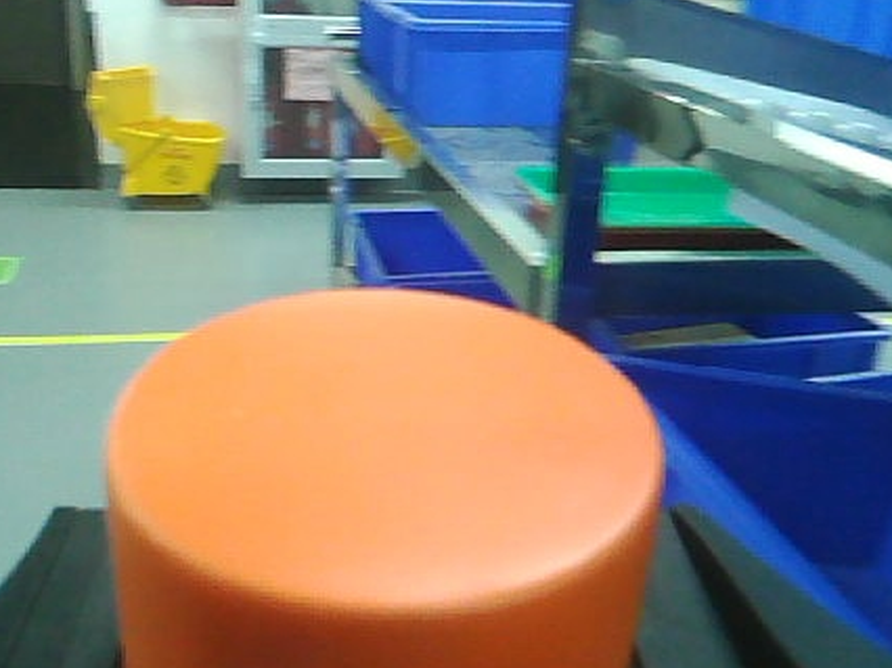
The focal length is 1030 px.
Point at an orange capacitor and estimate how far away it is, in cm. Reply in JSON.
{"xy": [382, 551], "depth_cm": 7.7}
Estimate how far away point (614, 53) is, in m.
0.92
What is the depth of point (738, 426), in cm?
93.2
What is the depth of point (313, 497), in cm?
8.1
